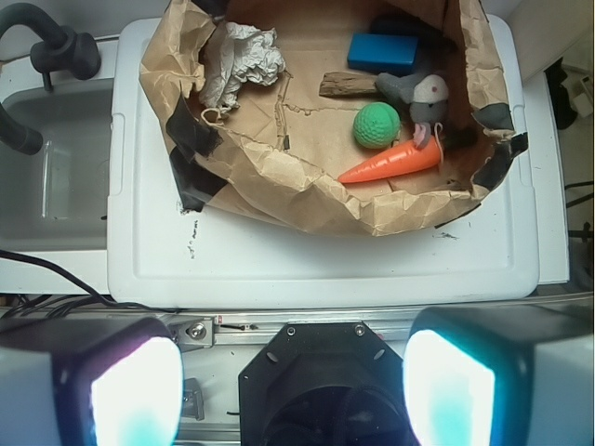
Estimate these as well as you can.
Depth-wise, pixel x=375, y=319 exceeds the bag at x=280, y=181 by 10.1 centimetres.
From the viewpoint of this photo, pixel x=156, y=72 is 20.6 centimetres away.
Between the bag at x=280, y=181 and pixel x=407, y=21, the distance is 22.1 centimetres.
